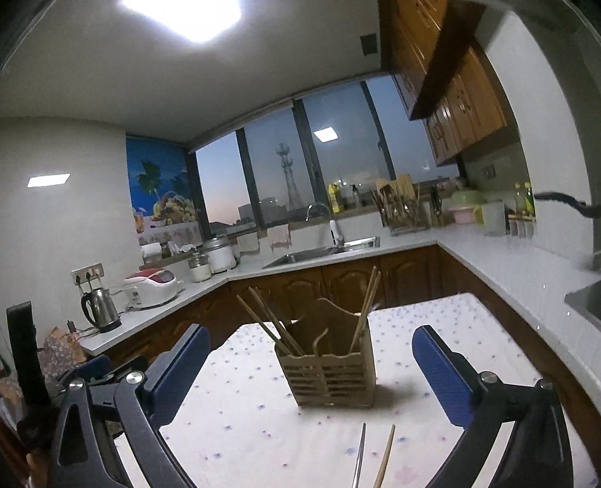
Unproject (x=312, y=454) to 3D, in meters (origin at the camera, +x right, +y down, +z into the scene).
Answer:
(0.014, 0.298, 0.249)

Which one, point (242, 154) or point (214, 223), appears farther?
point (214, 223)

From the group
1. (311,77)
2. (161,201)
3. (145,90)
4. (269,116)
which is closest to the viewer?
(145,90)

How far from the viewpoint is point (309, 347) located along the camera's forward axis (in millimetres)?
406

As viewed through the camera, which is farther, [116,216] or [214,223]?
[214,223]

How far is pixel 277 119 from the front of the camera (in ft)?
7.13

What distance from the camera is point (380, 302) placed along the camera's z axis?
138.4cm

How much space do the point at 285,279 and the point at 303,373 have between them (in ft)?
3.96

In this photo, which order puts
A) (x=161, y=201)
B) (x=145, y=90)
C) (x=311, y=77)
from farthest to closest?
(x=161, y=201), (x=311, y=77), (x=145, y=90)

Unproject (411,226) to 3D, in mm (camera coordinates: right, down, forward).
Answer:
(779, -132, 1599)

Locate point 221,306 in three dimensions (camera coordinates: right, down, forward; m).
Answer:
(-0.545, 0.421, 1.579)

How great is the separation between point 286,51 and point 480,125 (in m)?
1.38

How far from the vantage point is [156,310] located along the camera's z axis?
1.16 m

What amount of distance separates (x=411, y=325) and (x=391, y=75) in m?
2.05

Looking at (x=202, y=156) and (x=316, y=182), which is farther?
(x=202, y=156)

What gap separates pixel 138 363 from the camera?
16.2 centimetres

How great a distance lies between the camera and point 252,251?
7.267ft

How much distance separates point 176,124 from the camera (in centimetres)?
193.1

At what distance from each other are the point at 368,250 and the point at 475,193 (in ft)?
2.94

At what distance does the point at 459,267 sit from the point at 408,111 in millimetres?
1342

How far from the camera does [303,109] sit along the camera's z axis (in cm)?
207.9

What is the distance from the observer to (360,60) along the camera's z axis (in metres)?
1.56

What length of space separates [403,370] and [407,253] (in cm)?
101.7
